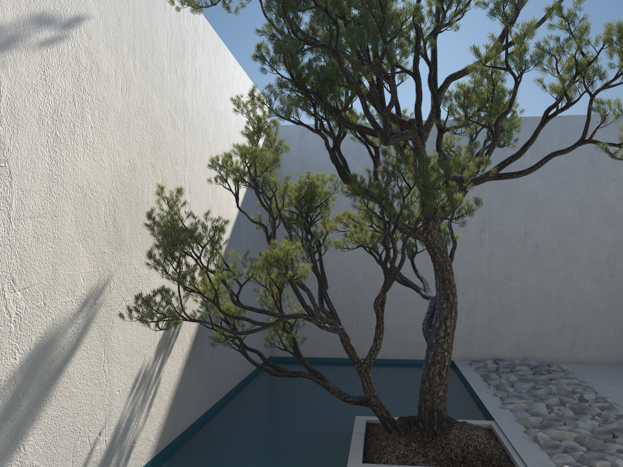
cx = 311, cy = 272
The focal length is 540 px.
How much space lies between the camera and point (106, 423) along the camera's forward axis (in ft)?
8.63

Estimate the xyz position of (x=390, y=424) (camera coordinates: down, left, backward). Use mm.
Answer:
(947, -496, -3359)

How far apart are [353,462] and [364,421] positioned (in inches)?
31.2

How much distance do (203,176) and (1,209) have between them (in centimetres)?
222

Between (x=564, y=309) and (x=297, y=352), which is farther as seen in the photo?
(x=564, y=309)

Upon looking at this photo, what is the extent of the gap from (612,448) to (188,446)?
2.64 m

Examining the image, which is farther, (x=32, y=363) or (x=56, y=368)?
(x=56, y=368)

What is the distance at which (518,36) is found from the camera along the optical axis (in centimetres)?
211

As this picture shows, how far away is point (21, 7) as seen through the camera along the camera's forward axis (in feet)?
6.57

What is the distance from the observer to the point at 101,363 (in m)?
2.58

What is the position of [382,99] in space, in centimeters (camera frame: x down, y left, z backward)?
(-94, -39, -293)

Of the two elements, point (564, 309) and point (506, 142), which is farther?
point (564, 309)

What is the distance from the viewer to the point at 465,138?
610 centimetres

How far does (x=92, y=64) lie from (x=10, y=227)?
97 centimetres

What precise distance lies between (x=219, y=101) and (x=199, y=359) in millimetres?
2115

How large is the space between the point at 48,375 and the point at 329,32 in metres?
1.93

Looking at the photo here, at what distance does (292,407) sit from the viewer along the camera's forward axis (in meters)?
4.42

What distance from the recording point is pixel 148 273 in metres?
3.09

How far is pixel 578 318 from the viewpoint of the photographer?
599 centimetres

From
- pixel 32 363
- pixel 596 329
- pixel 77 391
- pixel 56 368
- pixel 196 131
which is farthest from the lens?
pixel 596 329

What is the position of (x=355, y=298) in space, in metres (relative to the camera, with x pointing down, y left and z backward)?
(0.31, -0.52, -6.31)

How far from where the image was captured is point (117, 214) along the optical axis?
8.95 feet

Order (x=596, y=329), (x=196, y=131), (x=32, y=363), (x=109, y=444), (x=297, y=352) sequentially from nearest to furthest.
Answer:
(x=32, y=363), (x=109, y=444), (x=297, y=352), (x=196, y=131), (x=596, y=329)
